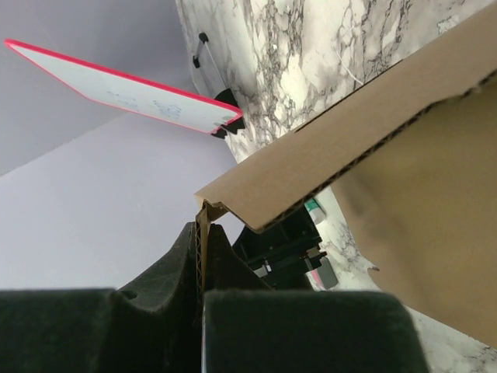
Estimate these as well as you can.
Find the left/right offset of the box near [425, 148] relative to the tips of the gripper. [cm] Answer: 12.7 cm to the right
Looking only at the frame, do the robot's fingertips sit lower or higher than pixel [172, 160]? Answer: Lower
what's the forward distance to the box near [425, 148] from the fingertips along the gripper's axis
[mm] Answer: About 64 mm
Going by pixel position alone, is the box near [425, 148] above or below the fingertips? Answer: Above
